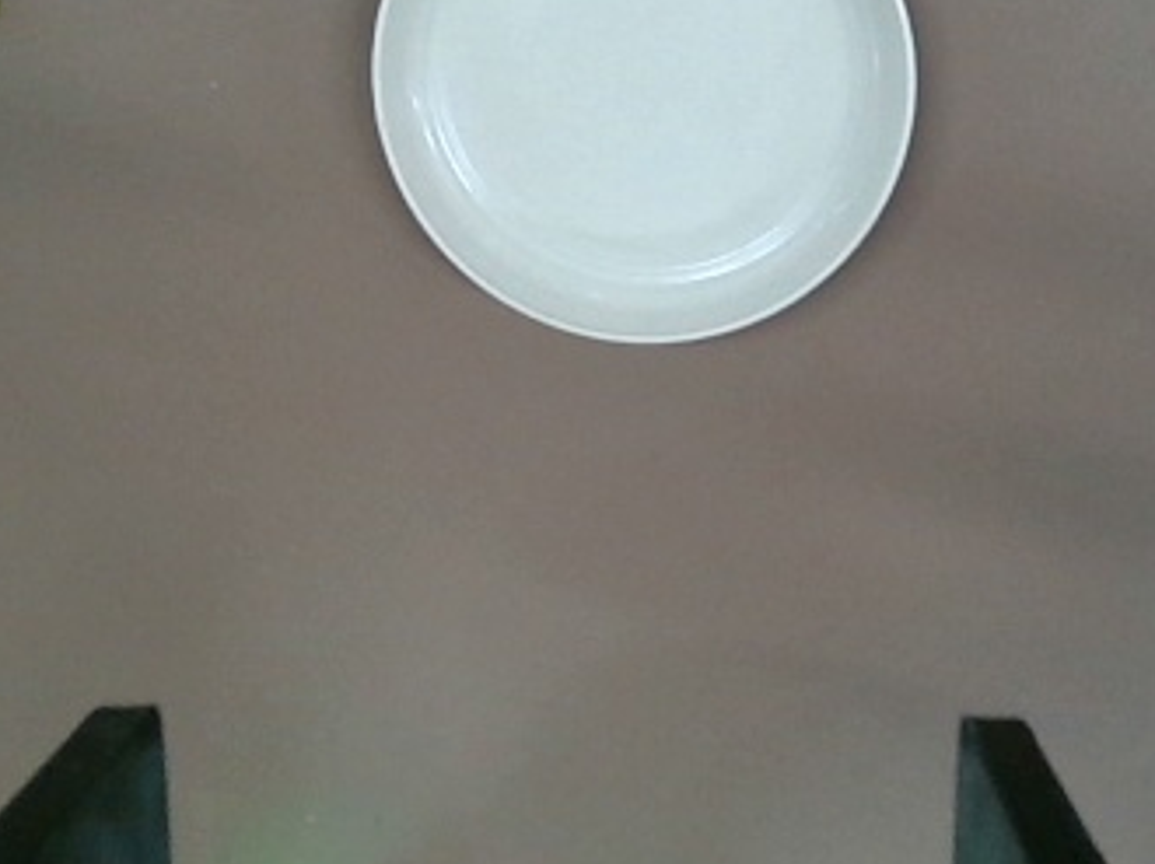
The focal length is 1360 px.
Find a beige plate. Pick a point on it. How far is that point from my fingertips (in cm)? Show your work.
Where the fingertips would meet: at (574, 747), depth ≈ 16.4 cm
Beige plate: at (645, 78), depth ≈ 51.3 cm
Ahead = object depth - fingertip depth = 51.3 - 16.4 = 34.9 cm
Right of the fingertips ≈ 0.4 cm
Down from the fingertips ≈ -12.6 cm
Distance = √(ahead² + right² + down²) = √(34.9² + 0.4² + (-12.6)²) = 37.1 cm
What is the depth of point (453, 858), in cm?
64.7
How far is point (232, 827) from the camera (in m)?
0.65
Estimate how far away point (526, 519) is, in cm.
58.3
